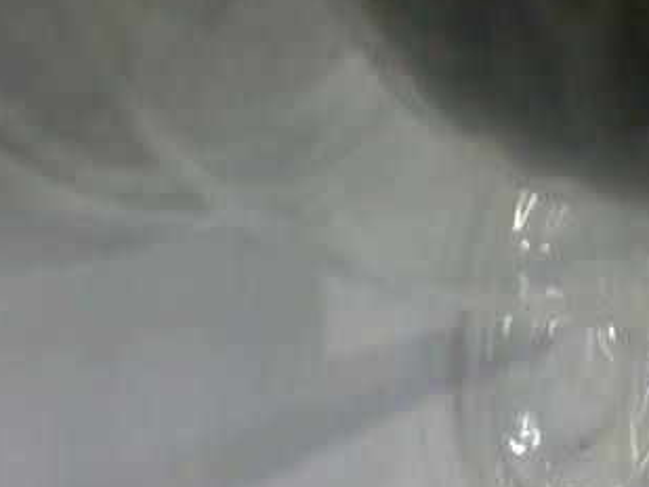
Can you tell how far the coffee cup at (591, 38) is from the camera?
Estimated at 3.1 in.
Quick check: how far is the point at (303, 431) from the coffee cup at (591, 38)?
Close to 3.9 in.
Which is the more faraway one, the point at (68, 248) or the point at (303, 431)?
The point at (303, 431) lies farther out.
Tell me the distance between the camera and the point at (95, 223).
About 5.4 in from the camera.
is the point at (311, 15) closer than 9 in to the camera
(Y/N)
Y
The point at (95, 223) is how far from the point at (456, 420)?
About 3.1 in.
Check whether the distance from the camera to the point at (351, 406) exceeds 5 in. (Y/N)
Y
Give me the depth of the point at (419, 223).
About 7.0 in.
